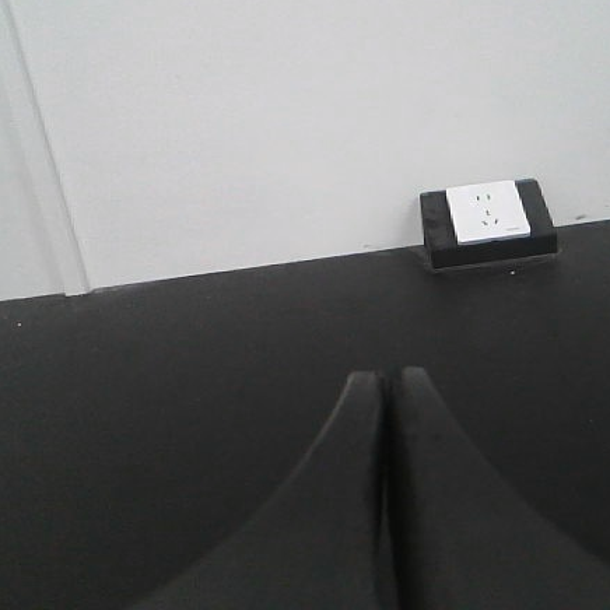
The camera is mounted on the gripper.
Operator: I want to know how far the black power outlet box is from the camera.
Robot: Approx. 0.787 metres
